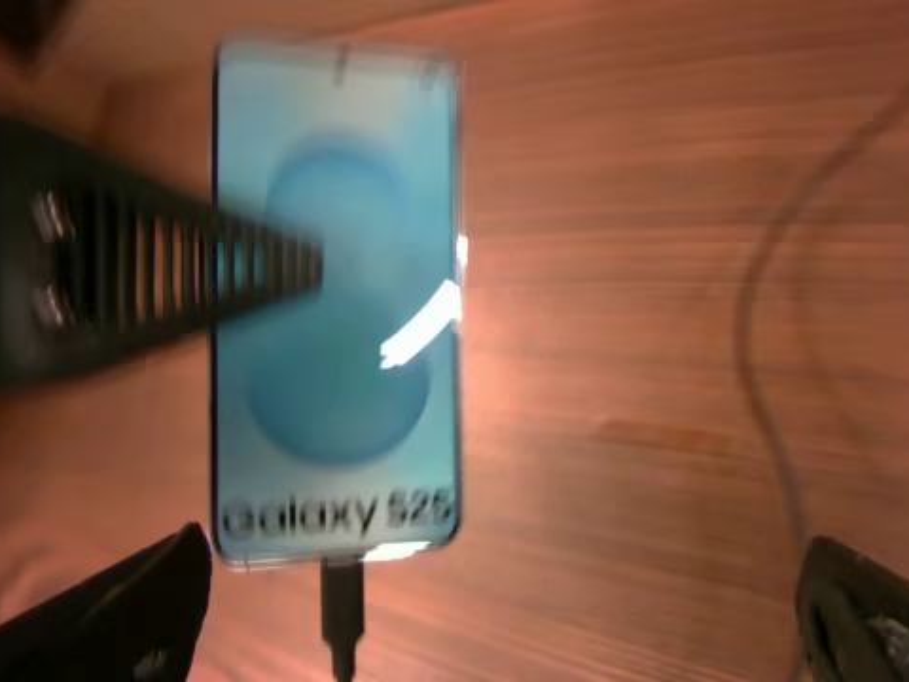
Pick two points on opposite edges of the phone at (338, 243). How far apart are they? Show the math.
True size ≈ 15.0 cm
Edge pixels: (337, 556), (340, 47)
Size in the image = √((340 - 337)² + (556 - 47)²) = 509 px
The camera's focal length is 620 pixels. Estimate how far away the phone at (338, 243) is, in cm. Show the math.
Distance from the camera = focal length × true size / size in the image = 620 × 15.0 / 509 = 18.3 cm
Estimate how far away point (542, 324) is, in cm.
46.4
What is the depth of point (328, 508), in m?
0.17
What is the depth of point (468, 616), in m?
0.43
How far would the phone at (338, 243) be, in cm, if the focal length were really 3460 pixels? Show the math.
Distance from the camera = focal length × true size / size in the image = 3460 × 15.0 / 509 = 102.0 cm
